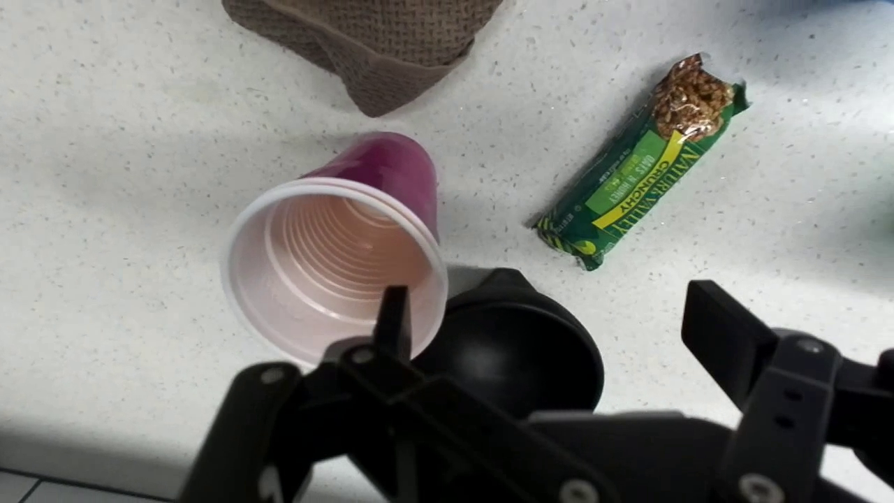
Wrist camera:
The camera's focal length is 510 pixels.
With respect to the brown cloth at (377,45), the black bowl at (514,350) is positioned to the right in the frame.
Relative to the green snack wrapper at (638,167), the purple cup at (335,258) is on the left in the image.
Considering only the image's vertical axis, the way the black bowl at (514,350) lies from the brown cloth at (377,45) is down.
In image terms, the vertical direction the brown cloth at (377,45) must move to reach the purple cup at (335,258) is down.
